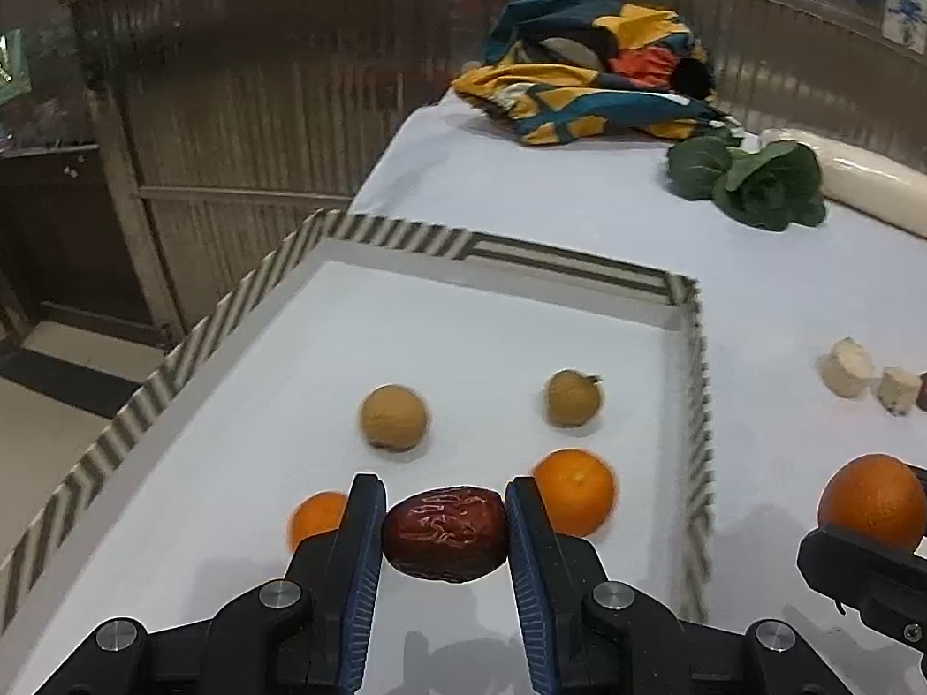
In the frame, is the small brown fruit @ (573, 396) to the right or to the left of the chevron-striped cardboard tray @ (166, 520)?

right

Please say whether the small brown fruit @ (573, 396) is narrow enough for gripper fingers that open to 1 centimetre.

no

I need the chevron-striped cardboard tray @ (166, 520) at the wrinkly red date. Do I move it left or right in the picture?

right

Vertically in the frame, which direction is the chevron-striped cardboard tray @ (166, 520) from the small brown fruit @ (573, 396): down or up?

down

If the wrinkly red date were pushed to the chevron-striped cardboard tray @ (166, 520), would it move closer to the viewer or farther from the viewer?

farther

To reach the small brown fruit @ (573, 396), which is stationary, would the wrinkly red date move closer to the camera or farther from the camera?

farther

